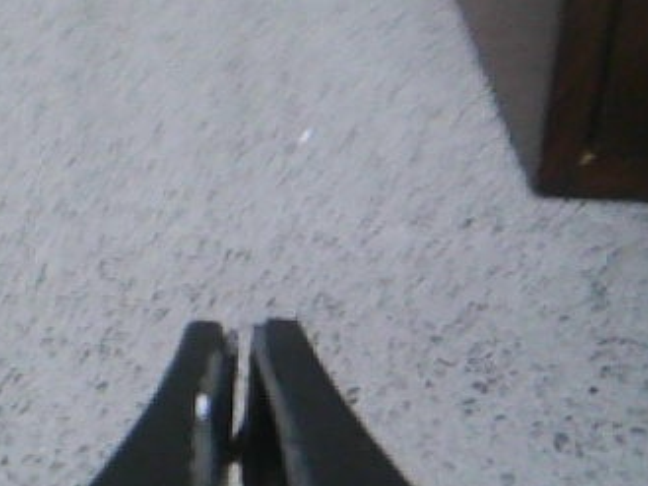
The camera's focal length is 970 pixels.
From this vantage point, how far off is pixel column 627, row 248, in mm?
263
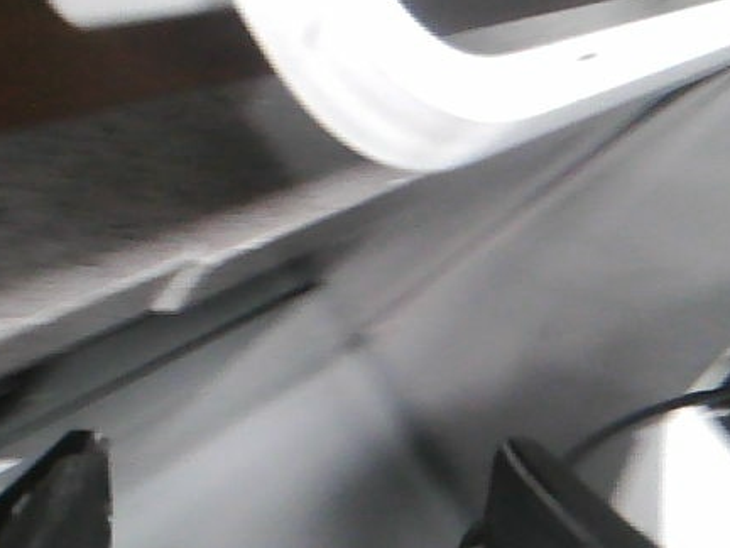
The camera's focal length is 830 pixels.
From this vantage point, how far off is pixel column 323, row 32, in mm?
83
